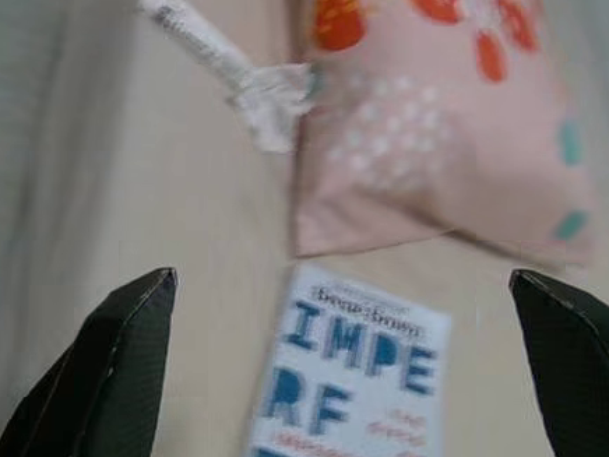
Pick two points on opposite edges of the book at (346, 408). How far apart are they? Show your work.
True size ≈ 15.2 cm
Endpoints: (263, 385), (442, 436)
Apparent size = √((442 − 263)² + (436 − 385)²) = 186 px
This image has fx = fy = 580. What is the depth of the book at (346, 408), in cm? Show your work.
Distance = focal length × true size / apparent size = 580 × 15.2 / 186 = 47.4 cm
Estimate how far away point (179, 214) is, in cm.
46.1
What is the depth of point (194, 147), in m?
0.498
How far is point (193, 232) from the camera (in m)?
0.462
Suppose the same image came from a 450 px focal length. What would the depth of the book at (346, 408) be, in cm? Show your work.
Distance = focal length × true size / apparent size = 450 × 15.2 / 186 = 36.8 cm
